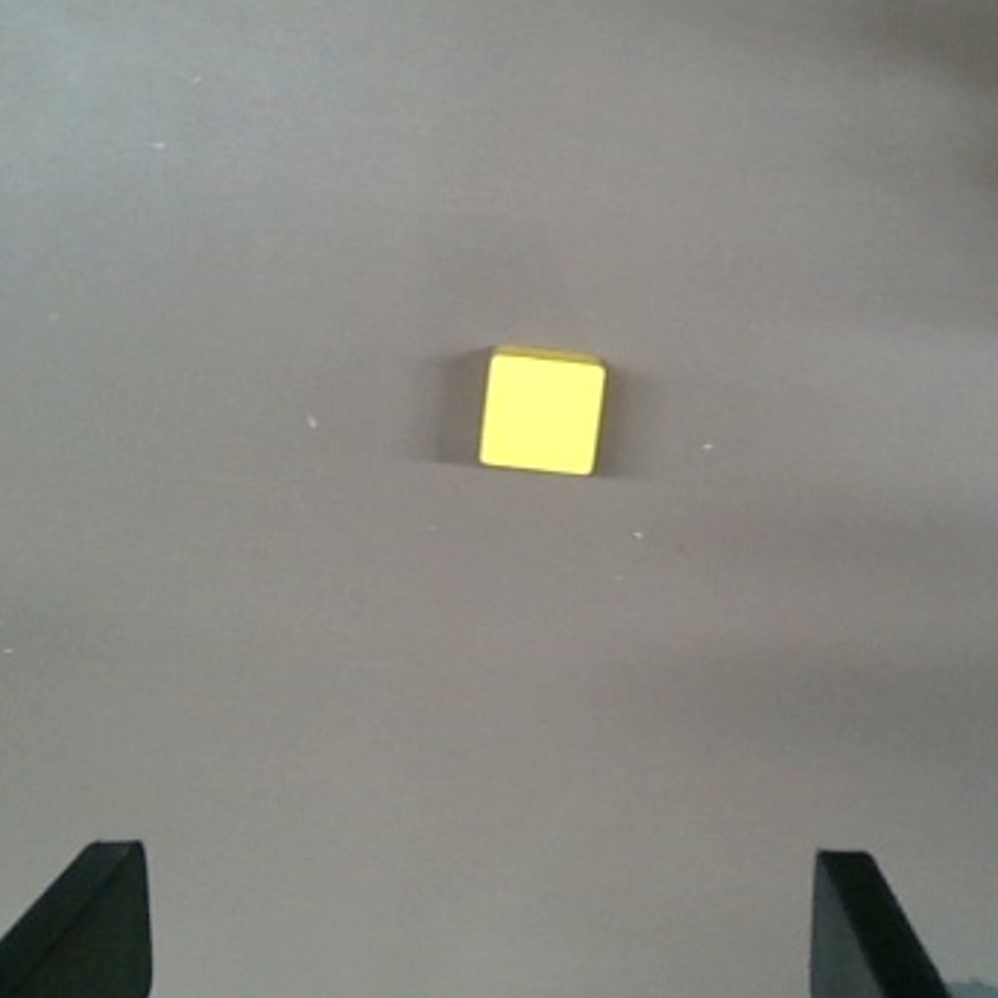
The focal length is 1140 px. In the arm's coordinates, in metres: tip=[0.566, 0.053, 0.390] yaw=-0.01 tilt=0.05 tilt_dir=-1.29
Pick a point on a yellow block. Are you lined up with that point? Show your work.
Yellow block: pixel (542, 411)
Where the gripper would land: (521, 471)
Error right in the image ≈ 0.010 m
Error up in the image ≈ 0.027 m
Image right, in the arm's axes = (cos(yaw), sin(yaw)) = (cos(-0.01), sin(-0.01)) = (1.000, -0.010)
Image up, in the arm's axes = (-sin(yaw), cos(yaw)) = (0.010, 1.000)
Move = error right × image right + error up × image up = 0.010 × (1.000, -0.010) + 0.027 × (0.010, 1.000) = (0.010, 0.027) m
Target = tip + move = (0.566, 0.053) + (0.010, 0.027) = (0.576, 0.080) m
Length of the move = √(0.010² + 0.027²) = 0.029 m
Lined up (within 0.02 m)? 0.029 ≥ 0.02, so no
